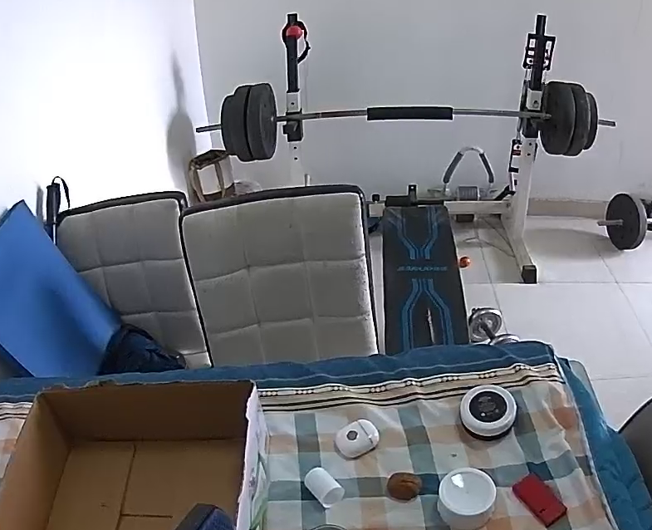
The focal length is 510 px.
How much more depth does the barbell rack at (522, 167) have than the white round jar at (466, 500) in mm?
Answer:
around 1584 millimeters
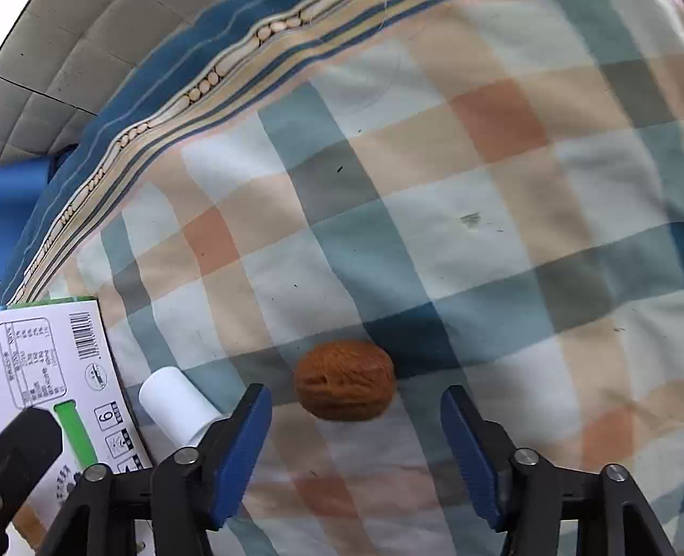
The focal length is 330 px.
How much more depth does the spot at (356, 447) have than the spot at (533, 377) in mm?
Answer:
around 25 millimeters
